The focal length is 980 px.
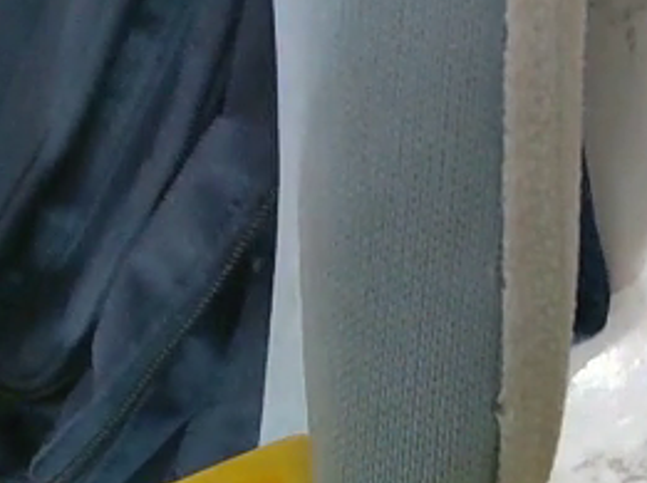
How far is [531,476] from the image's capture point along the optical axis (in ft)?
0.209

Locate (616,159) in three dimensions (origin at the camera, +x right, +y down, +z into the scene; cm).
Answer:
(6.4, -1.8, 21.1)

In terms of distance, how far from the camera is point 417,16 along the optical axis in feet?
0.182

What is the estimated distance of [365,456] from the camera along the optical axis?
6.3 cm

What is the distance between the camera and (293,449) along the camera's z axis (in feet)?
0.298

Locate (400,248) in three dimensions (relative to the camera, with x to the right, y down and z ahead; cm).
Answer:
(0.5, 0.0, 5.9)

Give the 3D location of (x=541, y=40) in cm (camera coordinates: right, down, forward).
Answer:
(1.3, -1.2, 5.6)

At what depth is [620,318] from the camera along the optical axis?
21.4 centimetres

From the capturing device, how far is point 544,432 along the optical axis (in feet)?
0.206

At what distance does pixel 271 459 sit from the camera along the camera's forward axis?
89mm

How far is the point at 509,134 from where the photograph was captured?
0.057 metres

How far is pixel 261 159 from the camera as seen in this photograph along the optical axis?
0.210 m

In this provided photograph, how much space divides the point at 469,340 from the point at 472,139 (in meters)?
0.012
